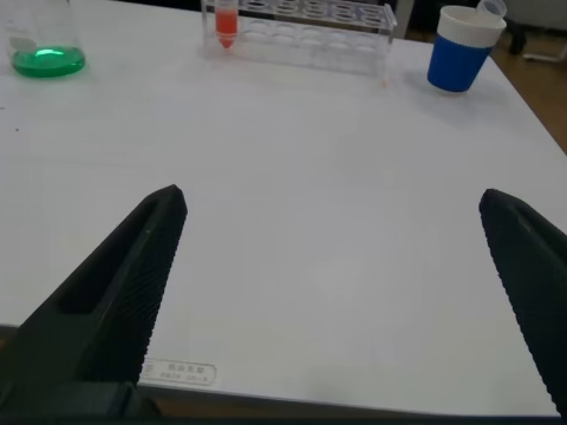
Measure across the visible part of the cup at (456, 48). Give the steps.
True span ≈ 6.3 cm
Opposite edges: (435, 44), (487, 55)
Span in the image = √((487 - 435)² + (55 - 44)²) = 53 px
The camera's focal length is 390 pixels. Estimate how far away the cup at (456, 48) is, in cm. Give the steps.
Distance from the camera = focal length · true span / span in the image = 390 · 6.3 / 53 = 46.4 cm
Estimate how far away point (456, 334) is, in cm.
25.5
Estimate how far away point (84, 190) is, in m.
0.308
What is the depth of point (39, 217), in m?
0.283
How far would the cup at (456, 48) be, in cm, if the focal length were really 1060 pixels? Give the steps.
Distance from the camera = focal length · true span / span in the image = 1060 · 6.3 / 53 = 126.0 cm
